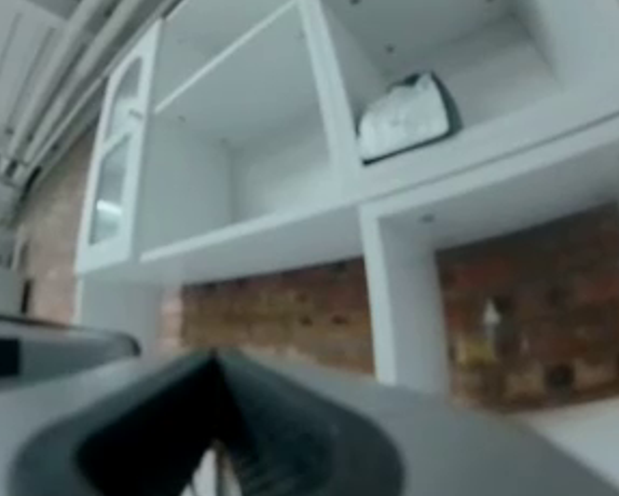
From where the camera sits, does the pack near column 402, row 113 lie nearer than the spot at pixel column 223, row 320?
Yes.
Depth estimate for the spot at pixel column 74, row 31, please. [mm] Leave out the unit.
1050
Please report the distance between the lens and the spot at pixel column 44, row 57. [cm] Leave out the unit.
145.1
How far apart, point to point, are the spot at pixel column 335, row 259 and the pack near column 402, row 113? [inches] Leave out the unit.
13.8
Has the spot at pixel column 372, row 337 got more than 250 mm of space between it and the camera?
Yes.
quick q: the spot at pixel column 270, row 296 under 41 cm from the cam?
No.
